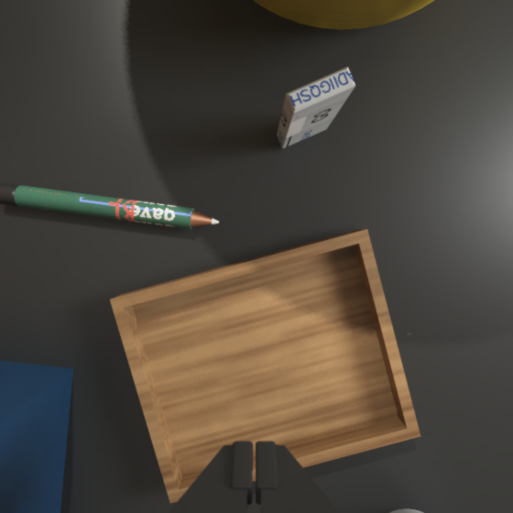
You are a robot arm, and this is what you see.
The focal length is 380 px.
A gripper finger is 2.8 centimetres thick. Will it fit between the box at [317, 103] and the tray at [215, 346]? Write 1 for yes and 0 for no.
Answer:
1
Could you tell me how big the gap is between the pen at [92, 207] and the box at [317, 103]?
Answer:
4.9 centimetres
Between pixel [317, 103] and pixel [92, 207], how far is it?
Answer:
11.6 centimetres
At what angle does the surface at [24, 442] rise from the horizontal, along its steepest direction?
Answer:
90 degrees
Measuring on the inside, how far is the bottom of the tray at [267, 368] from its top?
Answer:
1.1 centimetres
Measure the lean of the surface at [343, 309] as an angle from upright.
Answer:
90 degrees
